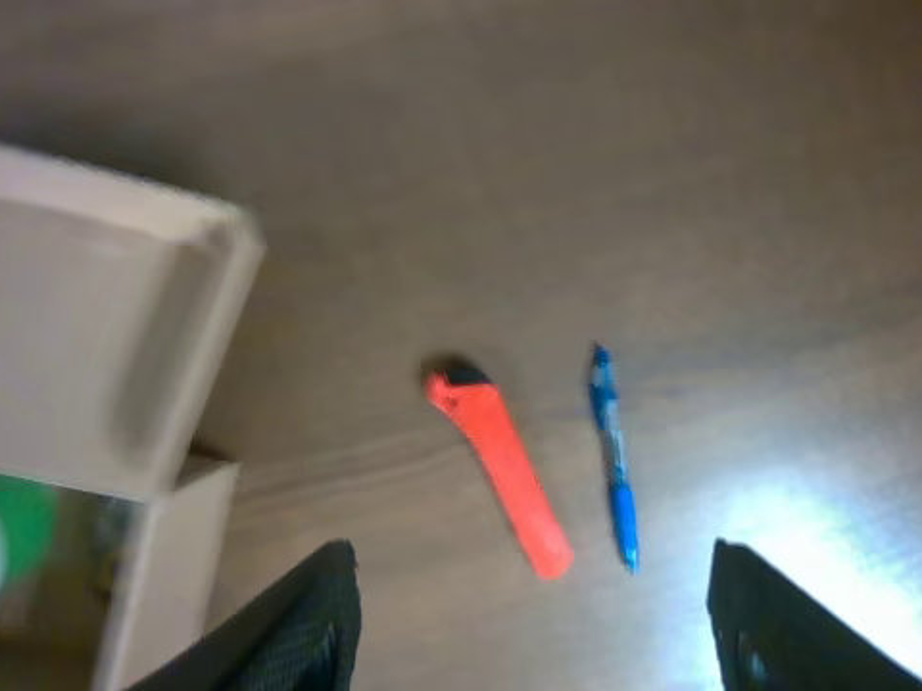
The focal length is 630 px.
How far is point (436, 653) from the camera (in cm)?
39.2
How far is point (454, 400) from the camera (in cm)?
37.8
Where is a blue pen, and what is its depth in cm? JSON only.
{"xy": [606, 396], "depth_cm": 39.3}
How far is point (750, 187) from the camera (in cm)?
40.9
